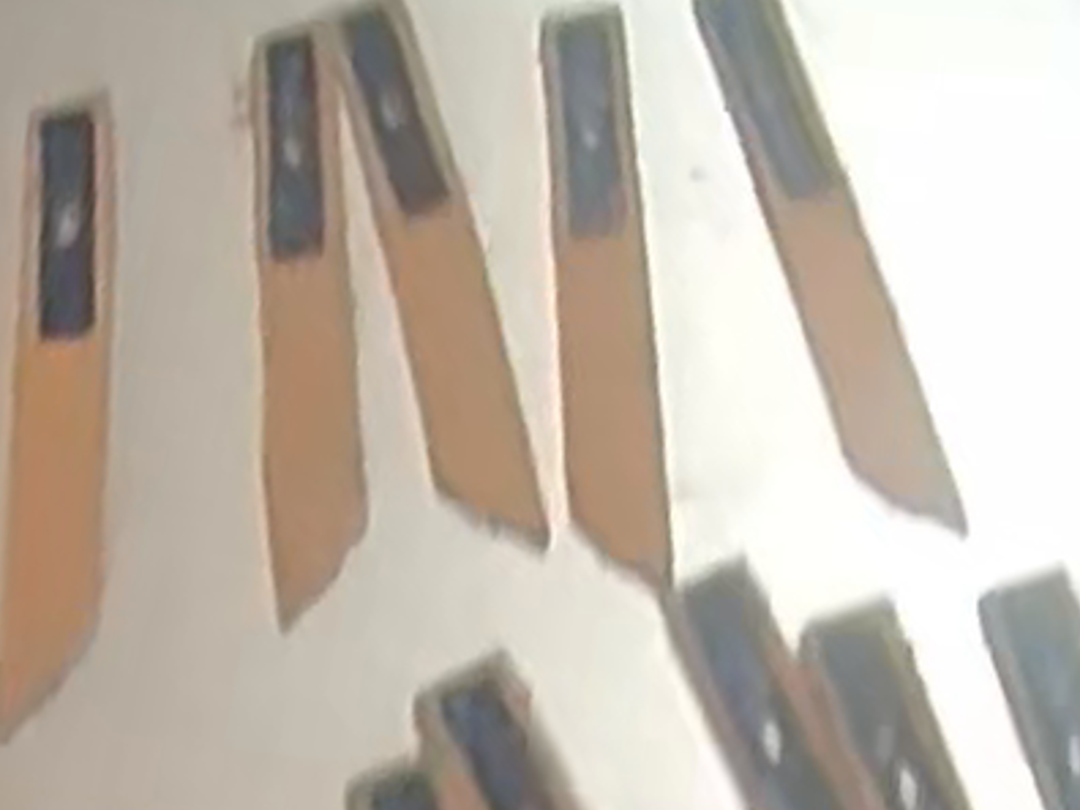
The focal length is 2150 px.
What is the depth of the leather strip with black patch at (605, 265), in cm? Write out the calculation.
Endpoints: (579, 13), (623, 572)
Real span ≈ 10.3 cm
Apparent span = sqrt((623 - 579)^2 + (572 - 13)^2) = 561 px
Distance from the camera = focal length * real span / apparent span = 2150 * 10.3 / 561 = 39.5 cm
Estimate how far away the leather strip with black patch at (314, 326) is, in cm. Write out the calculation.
Endpoints: (285, 34), (321, 596)
Real span ≈ 10.3 cm
Apparent span = sqrt((321 - 285)^2 + (596 - 34)^2) = 563 px
Distance from the camera = focal length * real span / apparent span = 2150 * 10.3 / 563 = 39.3 cm
